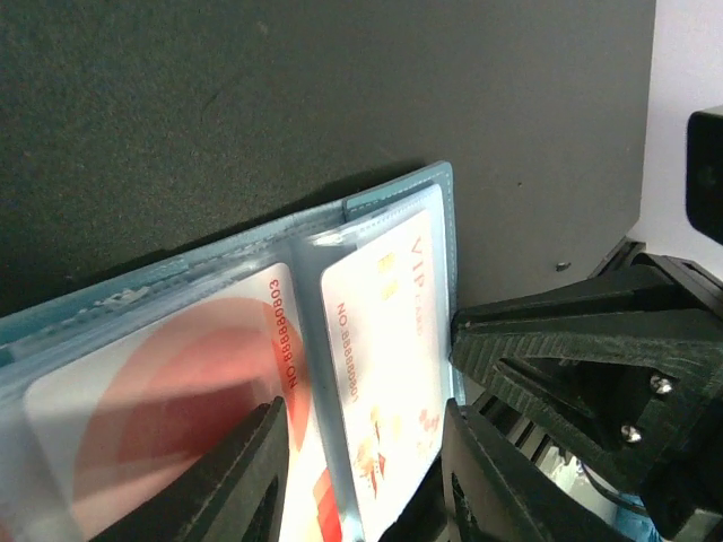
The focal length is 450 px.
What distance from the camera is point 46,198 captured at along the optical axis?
0.224 feet

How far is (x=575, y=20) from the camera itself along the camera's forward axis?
10.37 inches

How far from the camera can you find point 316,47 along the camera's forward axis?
108 mm

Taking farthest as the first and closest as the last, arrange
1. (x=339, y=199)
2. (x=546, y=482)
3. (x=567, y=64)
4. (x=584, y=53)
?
(x=584, y=53)
(x=567, y=64)
(x=339, y=199)
(x=546, y=482)

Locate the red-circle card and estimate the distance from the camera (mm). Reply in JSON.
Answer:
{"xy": [147, 384], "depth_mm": 79}

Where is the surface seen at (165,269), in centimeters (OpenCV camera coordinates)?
(-3.7, -0.1, 8.4)

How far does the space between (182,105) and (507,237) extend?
17.0cm

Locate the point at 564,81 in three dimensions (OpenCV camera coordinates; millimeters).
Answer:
(119, -113, 259)

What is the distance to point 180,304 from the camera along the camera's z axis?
0.274 ft

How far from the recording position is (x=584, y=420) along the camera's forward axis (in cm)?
15.6

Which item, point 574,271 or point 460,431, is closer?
point 460,431

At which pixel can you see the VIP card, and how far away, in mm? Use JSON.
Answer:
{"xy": [384, 339], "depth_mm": 124}

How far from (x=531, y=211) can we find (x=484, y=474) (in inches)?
7.81

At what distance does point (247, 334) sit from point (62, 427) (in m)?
0.036

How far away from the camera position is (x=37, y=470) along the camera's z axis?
6.8cm

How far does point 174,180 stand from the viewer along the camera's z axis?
0.084 meters

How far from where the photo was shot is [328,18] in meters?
0.110

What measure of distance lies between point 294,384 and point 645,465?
0.119 m

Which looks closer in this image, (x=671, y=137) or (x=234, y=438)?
(x=234, y=438)
